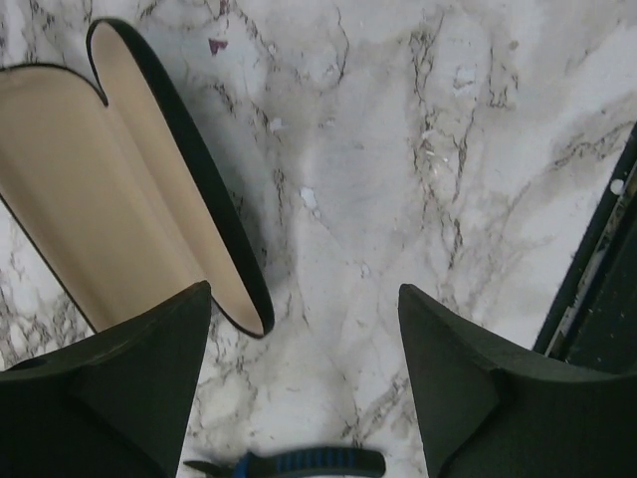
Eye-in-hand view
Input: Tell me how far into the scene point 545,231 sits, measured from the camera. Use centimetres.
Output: About 21.4 centimetres.
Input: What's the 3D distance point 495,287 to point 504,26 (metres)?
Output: About 0.137 metres.
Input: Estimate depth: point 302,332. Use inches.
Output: About 9.8 inches.
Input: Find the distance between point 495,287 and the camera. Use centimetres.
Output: About 22.9 centimetres.
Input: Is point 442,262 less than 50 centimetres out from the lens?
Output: Yes.
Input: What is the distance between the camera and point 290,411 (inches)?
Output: About 10.8 inches.
